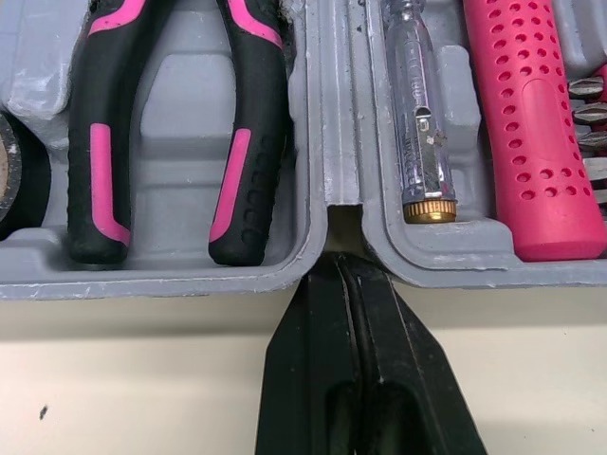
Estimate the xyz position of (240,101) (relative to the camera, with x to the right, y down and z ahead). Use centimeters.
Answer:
(-1.6, -3.0, 8.8)

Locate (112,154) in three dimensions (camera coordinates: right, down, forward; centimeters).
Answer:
(-4.5, -1.7, 8.5)

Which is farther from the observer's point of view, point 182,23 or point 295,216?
point 182,23

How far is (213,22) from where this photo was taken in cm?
10.3

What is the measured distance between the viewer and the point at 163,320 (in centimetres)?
9.6

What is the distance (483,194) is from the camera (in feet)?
0.338

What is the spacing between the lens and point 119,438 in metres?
0.090

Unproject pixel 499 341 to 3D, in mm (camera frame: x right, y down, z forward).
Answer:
(52, 31, 99)

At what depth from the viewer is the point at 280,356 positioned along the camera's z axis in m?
0.062

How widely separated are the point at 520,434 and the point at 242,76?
0.374ft

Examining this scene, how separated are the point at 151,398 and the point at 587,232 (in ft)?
0.362

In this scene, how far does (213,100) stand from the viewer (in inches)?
3.79

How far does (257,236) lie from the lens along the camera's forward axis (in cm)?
8.1

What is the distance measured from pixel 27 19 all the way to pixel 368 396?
12.1 centimetres

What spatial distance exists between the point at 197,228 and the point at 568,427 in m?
0.108

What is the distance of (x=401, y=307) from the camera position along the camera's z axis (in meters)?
0.071

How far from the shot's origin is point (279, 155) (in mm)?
88

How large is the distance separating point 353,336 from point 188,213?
0.183 ft

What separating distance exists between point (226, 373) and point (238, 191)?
0.048m
